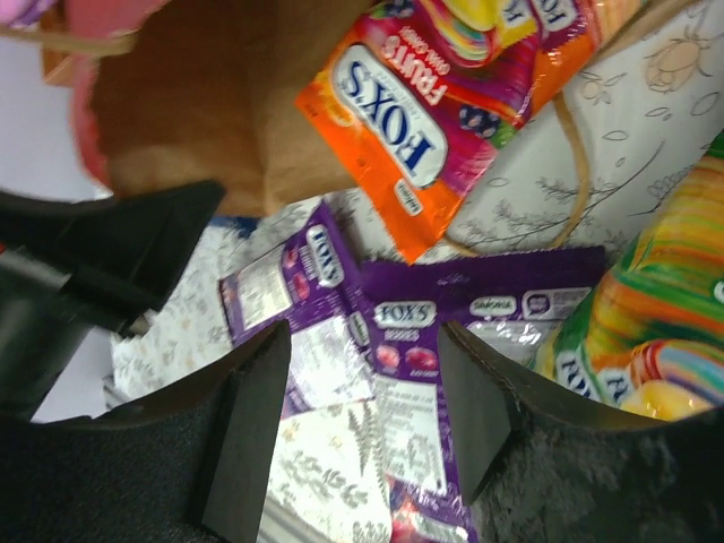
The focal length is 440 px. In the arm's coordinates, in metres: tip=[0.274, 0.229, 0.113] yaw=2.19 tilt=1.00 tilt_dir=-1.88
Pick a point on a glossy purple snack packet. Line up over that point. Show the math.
Glossy purple snack packet: at (536, 289)
Spot straight below the gripper: (493, 296)
Offset right in the picture ≈ 0.020 m
Offset up in the picture ≈ 0.005 m
Picture right, in the arm's axes = (cos(yaw), sin(yaw)) = (cos(2.19), sin(2.19)) = (-0.580, 0.814)
Picture up, in the arm's axes = (-sin(yaw), cos(yaw)) = (-0.814, -0.580)
Move = offset right · picture right + offset up · picture up = 0.020 · (-0.580, 0.814) + 0.005 · (-0.814, -0.580) = (-0.016, 0.013) m
Target = tip + move = (0.274, 0.229) + (-0.016, 0.013) = (0.258, 0.242) m
Length of the move = √((-0.016)² + 0.013²) = 0.021 m
Lined up before the move (within 0.02 m)? 0.021 ≥ 0.02, so no
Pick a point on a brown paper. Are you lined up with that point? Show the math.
Brown paper: at (195, 106)
Spot straight below the gripper: (493, 296)
Offset right in the picture ≈ -0.168 m
Offset up in the picture ≈ 0.107 m
Picture right, in the arm's axes = (cos(yaw), sin(yaw)) = (cos(2.19), sin(2.19)) = (-0.580, 0.814)
Picture up, in the arm's axes = (-sin(yaw), cos(yaw)) = (-0.814, -0.580)
Move = offset right · picture right + offset up · picture up = -0.168 · (-0.580, 0.814) + 0.107 · (-0.814, -0.580) = (0.010, -0.199) m
Target = tip + move = (0.274, 0.229) + (0.010, -0.199) = (0.284, 0.030) m
Length of the move = √(0.010² + (-0.199)²) = 0.199 m
Lined up (within 0.02 m)? 0.199 ≥ 0.02, so no
